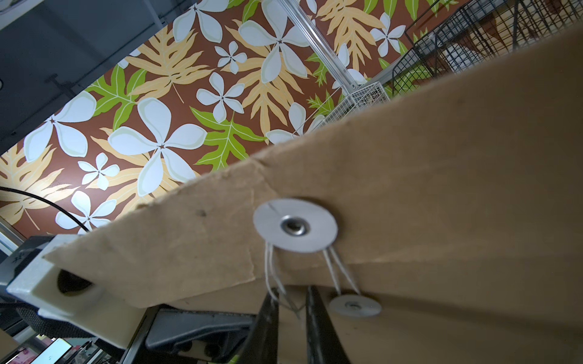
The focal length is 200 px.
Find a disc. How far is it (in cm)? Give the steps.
Position in the image: (294, 224)
Edge pixels: (253, 217), (337, 233)
Size in the image = sqrt((337 - 253)**2 + (233 - 217)**2) = 86 px
Real size ~ 2.5 cm
Distance from the camera = focal length * real size / size in the image = 200 * 2.5 / 86 = 5.8 cm
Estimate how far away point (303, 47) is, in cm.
71.6
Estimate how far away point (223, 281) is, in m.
0.09
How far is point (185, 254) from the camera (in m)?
0.08
